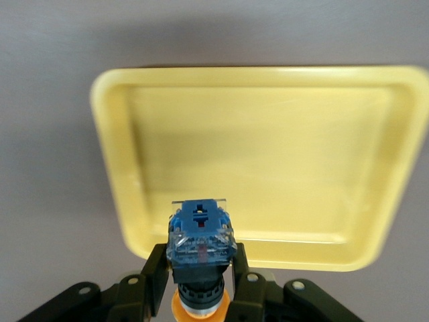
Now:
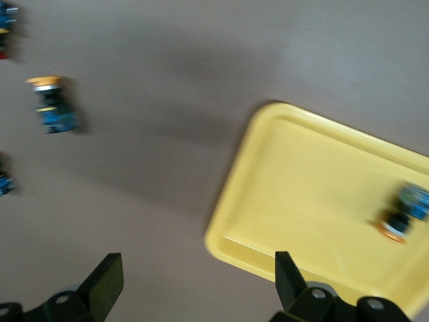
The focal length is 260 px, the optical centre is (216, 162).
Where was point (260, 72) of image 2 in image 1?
[76, 45]
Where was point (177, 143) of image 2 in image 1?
[49, 157]
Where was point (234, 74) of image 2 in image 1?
[53, 59]
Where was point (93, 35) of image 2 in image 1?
out of view
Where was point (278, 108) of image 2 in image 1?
[105, 79]
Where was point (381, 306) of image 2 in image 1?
on the gripper
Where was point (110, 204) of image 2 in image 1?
[33, 241]
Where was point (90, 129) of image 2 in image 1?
out of view
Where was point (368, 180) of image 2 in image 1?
[259, 121]
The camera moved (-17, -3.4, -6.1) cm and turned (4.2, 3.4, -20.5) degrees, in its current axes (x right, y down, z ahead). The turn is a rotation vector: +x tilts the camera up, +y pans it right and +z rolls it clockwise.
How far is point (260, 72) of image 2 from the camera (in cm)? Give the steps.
Match in image 1: (76, 45)
Lens distortion: small
Without the rotation = (76, 45) rotated by (-4.2, -3.4, 20.5) degrees = (108, 21)
Parallax in x = 108 - 260 = -152 px
Pixels from centre = 108 - 216 = -108 px
Depth = (focal length * move right - pixels from centre * move ahead) / parallax = (260 * (-17) - (-108) * (-6.1)) / (-152) = (-4420 - 658.8) / (-152) = -5078.8 / (-152) = 33.4 cm
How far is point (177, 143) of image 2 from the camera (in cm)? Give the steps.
Match in image 1: (49, 157)
Lens distortion: small
Without the rotation = (49, 157) rotated by (-4.2, -3.4, 20.5) degrees = (37, 113)
Parallax in x = 37 - 177 = -140 px
Pixels from centre = 37 - 216 = -179 px
Depth = (focal length * move right - pixels from centre * move ahead) / parallax = (260 * (-17) - (-179) * (-6.1)) / (-140) = (-4420 - 1091.9) / (-140) = -5511.9 / (-140) = 39.4 cm
